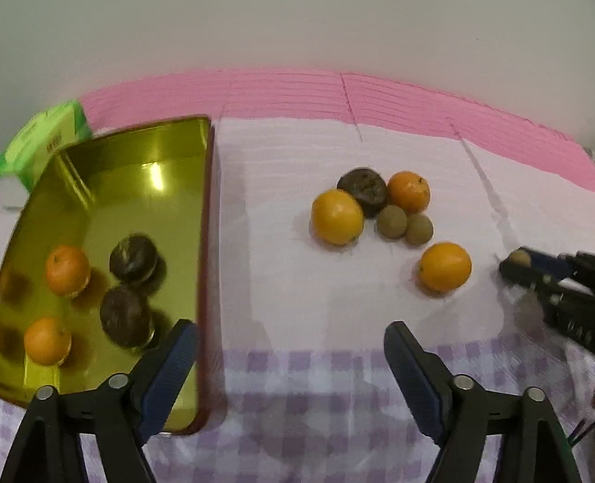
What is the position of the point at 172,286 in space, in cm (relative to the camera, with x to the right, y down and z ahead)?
(-8.8, 3.1, 18.3)

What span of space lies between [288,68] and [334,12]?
0.116 m

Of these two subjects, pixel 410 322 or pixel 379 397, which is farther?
pixel 410 322

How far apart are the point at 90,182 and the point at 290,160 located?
212 millimetres

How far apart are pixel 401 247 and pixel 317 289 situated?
0.078m

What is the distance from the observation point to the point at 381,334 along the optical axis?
6.83 inches

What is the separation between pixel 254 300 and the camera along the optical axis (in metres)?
0.183

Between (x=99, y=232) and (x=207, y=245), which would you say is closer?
(x=207, y=245)

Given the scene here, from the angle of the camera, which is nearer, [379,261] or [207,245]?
[207,245]

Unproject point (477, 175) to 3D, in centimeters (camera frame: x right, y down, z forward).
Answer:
(20.8, -7.7, 27.3)

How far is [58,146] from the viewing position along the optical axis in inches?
8.95

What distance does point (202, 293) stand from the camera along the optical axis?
0.134 meters

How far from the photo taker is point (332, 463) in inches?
4.94

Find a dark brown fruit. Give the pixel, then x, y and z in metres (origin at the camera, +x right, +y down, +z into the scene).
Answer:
(363, 190), at (0.052, -0.040, 0.216)

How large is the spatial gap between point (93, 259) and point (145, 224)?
0.055 m

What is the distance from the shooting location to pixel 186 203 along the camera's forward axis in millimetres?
224

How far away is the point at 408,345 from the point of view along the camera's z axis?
8.9 centimetres

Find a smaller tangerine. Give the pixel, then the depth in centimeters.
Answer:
(409, 192), 21.3 centimeters

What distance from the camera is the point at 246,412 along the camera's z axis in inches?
5.59
